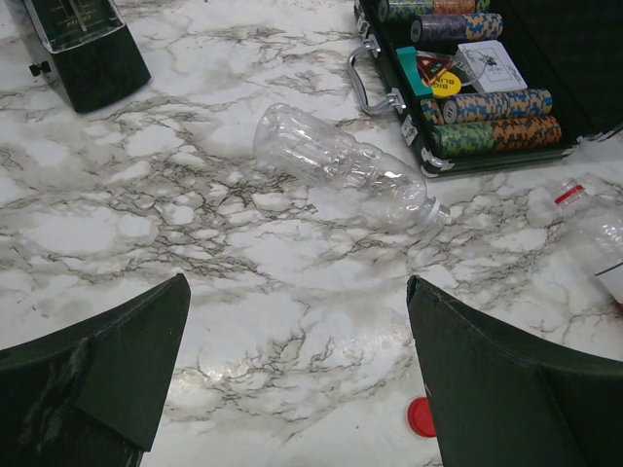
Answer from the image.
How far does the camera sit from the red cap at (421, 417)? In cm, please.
It's 32.2 cm away.

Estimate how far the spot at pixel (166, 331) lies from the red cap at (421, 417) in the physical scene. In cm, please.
Around 27.0 cm.

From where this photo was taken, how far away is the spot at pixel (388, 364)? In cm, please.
It's 34.8 cm away.

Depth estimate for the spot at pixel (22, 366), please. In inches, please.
About 2.6 in.

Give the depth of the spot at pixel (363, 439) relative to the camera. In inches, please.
Its depth is about 12.5 in.

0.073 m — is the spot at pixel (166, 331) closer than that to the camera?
nope

